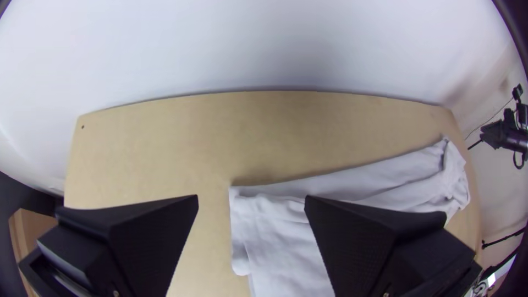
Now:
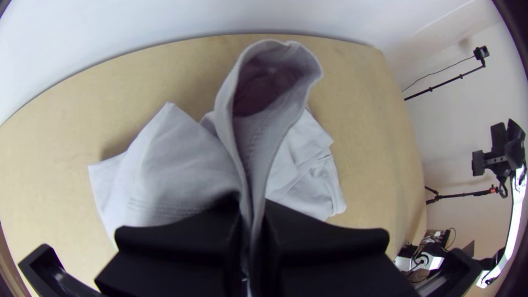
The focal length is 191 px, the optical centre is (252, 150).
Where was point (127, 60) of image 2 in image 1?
[314, 97]
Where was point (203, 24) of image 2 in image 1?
[363, 82]
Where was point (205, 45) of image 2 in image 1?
[368, 101]
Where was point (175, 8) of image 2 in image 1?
[357, 64]
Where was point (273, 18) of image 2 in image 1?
[400, 85]
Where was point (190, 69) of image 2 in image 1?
[366, 120]
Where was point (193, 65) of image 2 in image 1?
[367, 117]
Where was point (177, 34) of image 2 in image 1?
[345, 86]
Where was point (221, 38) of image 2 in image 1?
[376, 98]
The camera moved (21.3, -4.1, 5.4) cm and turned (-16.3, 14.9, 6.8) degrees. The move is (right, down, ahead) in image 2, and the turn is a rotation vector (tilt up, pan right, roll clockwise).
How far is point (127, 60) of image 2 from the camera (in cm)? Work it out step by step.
Same point in image 1: (314, 97)
Lens distortion: too large to triangulate
Depth ≈ 23.0 cm
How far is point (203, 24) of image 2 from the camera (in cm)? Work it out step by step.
Same point in image 1: (363, 82)
Lens distortion: too large to triangulate
Depth ≈ 27.5 cm
